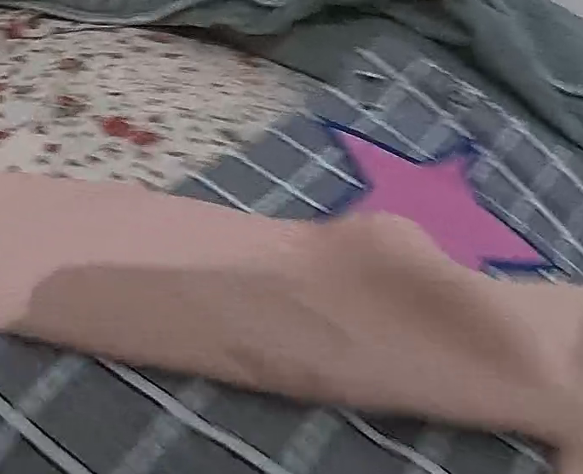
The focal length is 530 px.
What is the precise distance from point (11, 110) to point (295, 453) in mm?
264

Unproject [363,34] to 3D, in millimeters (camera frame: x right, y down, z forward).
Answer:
(61, -184, 442)

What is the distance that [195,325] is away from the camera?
7.56 inches

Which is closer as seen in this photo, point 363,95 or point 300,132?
point 300,132

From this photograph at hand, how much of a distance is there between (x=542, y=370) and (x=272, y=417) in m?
0.141

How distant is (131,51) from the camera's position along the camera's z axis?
41.8cm

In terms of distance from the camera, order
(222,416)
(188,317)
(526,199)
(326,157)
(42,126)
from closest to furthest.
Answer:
(222,416)
(188,317)
(42,126)
(326,157)
(526,199)

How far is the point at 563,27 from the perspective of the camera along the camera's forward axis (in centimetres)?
45.3

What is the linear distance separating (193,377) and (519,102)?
1.195 feet

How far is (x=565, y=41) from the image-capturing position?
0.439 m

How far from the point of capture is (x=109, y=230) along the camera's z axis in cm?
21.4

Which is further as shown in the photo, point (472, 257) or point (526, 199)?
point (526, 199)

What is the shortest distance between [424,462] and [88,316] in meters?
0.137

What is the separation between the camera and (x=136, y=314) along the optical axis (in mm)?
189

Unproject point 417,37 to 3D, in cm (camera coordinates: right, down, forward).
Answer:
(10.3, -17.6, 42.0)

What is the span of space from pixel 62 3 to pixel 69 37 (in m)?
0.063

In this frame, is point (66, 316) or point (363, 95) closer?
point (66, 316)

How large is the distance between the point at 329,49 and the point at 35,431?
403 mm

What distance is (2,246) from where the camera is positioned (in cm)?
19.7

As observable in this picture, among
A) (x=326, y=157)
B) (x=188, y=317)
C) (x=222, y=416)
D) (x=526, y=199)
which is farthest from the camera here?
(x=526, y=199)

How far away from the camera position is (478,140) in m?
0.377

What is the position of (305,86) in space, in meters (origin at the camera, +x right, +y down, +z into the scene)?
(0.011, -0.136, 0.457)

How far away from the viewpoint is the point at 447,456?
18.1 centimetres
